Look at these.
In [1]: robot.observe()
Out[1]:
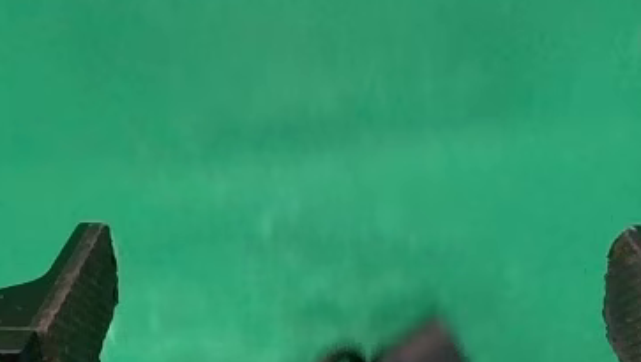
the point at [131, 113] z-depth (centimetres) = 26
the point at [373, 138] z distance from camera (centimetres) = 25
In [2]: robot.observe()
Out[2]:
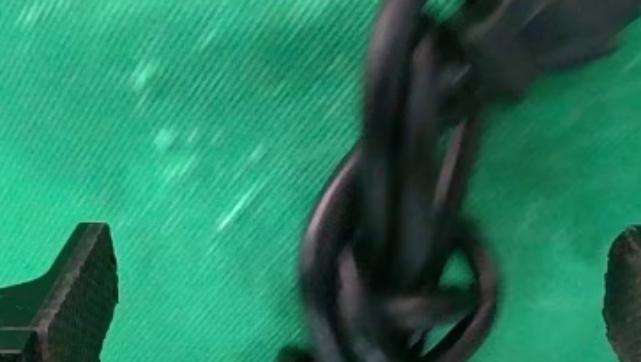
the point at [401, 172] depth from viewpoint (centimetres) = 14
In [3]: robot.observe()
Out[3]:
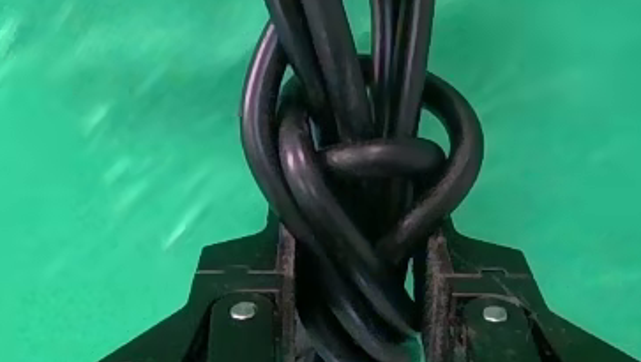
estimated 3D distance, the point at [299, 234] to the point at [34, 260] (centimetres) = 11
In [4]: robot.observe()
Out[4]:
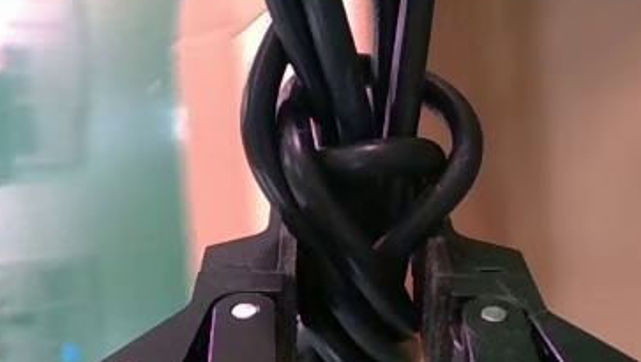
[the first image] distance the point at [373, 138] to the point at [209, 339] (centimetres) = 9
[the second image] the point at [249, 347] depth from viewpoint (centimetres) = 19
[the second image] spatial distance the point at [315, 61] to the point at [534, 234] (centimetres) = 6
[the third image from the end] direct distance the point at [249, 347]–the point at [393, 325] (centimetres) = 5
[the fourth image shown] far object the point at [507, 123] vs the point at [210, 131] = point at [210, 131]
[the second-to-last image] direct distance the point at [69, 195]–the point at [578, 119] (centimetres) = 14
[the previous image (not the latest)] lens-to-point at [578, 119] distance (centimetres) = 20
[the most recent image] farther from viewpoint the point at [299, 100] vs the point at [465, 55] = point at [465, 55]
